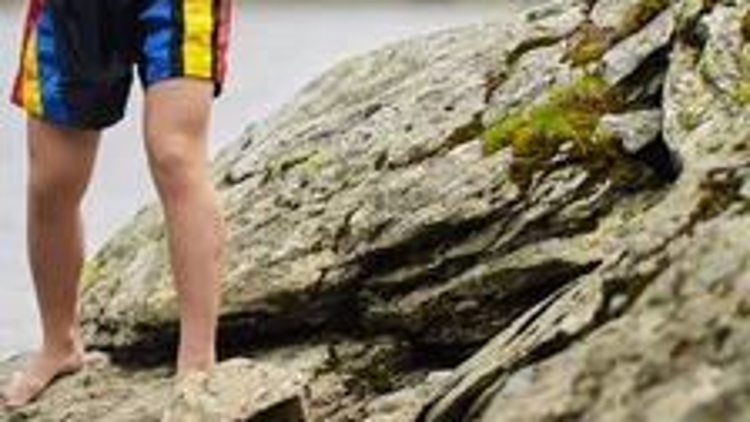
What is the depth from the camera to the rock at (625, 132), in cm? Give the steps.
Edge pixels: (596, 132), (661, 132)
Real size across the line of sight ≈ 26.6 cm
Size in the image = 661 - 596 = 65 px
Focal length ≈ 2620 px
Depth = focal length · real size / size in the image = 2620 · 26.6 / 65 = 1072.2 cm
